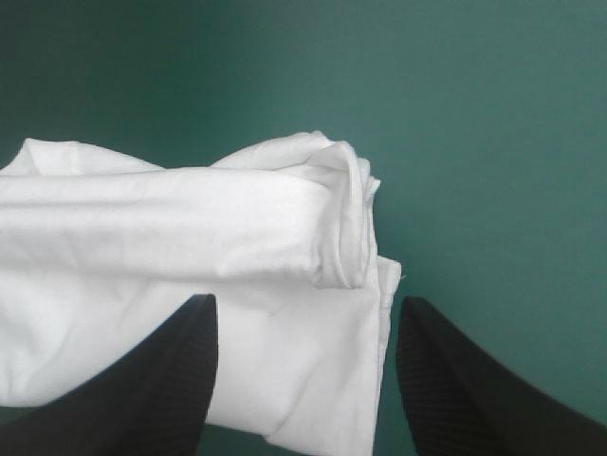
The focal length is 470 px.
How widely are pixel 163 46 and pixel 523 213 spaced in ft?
0.694

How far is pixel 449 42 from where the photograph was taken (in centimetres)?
24.1

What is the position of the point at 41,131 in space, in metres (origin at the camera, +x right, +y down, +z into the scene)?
(-0.152, -0.043, 0.275)

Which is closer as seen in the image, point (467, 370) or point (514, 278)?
point (467, 370)

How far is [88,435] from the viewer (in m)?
0.062

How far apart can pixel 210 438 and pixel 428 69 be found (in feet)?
0.732

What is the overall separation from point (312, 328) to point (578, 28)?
19.8 cm

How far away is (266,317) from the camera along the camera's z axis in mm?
238

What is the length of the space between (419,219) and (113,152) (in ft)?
0.558

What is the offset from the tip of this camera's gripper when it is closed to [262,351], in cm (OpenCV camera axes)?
(-2.1, 4.1, 11.3)

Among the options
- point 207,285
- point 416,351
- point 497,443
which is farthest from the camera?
point 207,285

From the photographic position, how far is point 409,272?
0.239 m

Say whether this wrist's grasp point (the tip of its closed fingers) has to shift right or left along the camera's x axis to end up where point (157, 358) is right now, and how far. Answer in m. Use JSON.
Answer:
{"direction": "left", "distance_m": 0.028}

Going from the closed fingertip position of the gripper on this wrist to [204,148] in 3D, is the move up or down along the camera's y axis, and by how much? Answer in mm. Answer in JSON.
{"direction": "up", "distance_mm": 64}

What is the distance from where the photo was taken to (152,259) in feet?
0.733

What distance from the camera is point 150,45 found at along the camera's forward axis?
0.267m

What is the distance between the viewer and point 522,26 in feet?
0.774

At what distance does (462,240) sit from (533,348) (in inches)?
2.38

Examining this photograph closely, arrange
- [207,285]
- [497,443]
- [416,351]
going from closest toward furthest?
[497,443] < [416,351] < [207,285]

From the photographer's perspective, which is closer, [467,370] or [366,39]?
[467,370]

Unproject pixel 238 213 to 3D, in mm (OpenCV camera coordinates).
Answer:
(-29, 3, 213)

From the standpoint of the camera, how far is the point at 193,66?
26.3cm

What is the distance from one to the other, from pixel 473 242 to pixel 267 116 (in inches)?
4.94

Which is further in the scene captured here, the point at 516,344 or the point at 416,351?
the point at 516,344

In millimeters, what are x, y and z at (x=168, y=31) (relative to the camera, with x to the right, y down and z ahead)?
(-75, -98, 266)

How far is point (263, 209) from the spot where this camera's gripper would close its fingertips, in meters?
0.096

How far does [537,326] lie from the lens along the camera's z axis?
229 millimetres
